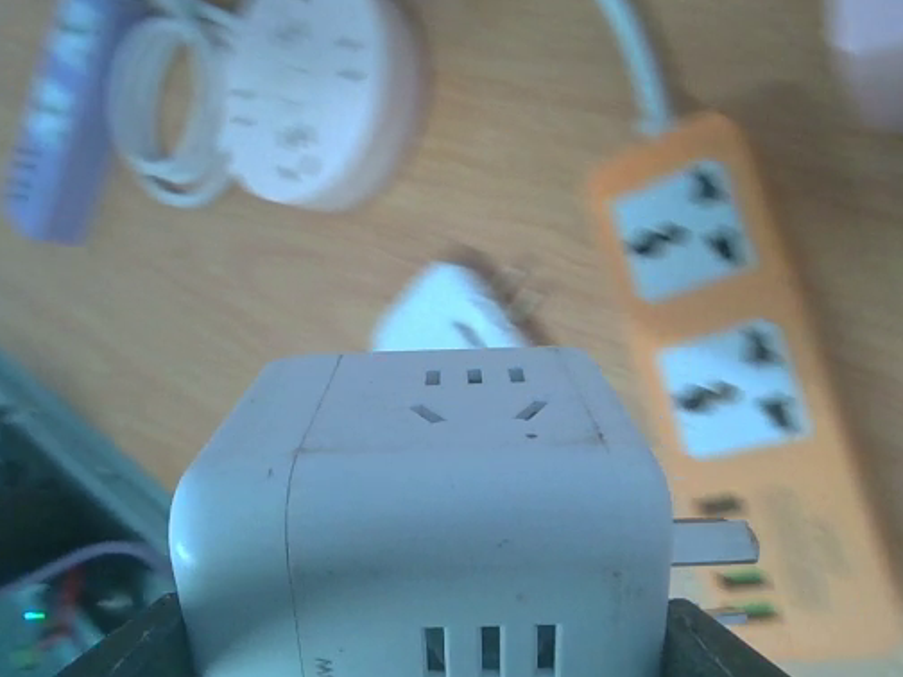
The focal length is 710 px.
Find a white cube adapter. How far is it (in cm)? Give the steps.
Location: (421, 588)
Opposite edges: (176, 584), (667, 584)
Apparent span = 667 − 176 = 491 px
Actual span ≈ 5.5 cm
Distance from the camera = focal length × actual span / apparent span = 710 × 5.5 / 491 = 8.0 cm
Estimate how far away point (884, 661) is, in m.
0.21
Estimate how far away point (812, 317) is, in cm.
21.6
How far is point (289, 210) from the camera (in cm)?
34.6
